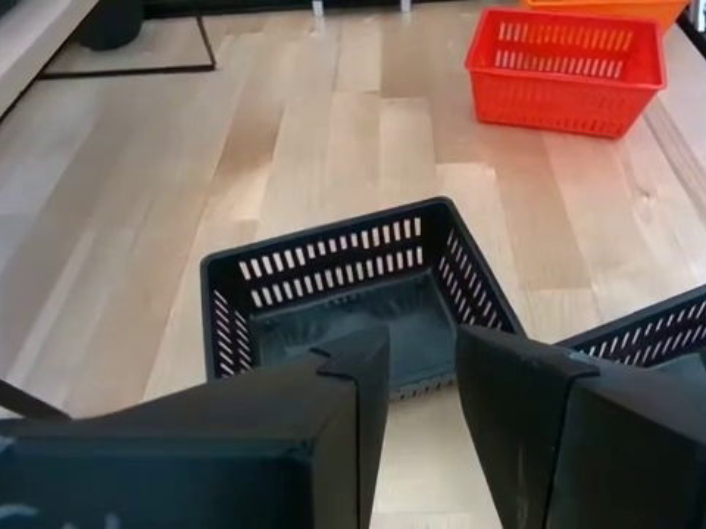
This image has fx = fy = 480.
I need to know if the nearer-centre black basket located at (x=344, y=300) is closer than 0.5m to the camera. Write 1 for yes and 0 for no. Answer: 1
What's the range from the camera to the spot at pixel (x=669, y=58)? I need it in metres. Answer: About 0.477m.
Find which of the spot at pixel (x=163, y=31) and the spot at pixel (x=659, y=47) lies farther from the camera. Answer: the spot at pixel (x=163, y=31)
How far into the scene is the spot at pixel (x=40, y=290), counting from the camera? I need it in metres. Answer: That's 0.352m.
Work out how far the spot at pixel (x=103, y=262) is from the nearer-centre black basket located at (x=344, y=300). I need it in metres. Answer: I get 0.189m.
